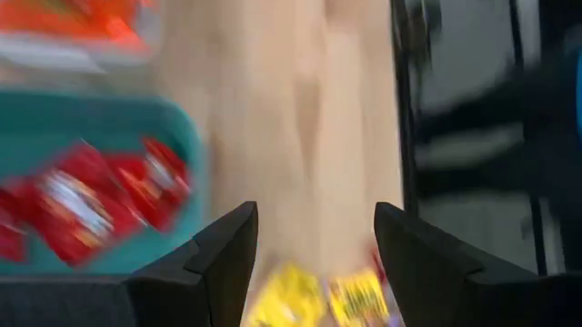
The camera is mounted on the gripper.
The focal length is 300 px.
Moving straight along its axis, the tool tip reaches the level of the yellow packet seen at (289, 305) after 5 inches.
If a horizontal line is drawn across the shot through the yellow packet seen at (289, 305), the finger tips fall above it.
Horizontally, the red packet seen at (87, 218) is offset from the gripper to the left.
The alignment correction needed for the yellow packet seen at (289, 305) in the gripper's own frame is 1 inch left and 7 inches down.
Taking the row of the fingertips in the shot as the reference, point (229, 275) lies below it.
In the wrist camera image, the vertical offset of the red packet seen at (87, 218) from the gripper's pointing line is 3 inches down.
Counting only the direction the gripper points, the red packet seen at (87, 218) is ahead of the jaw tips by 4 inches.
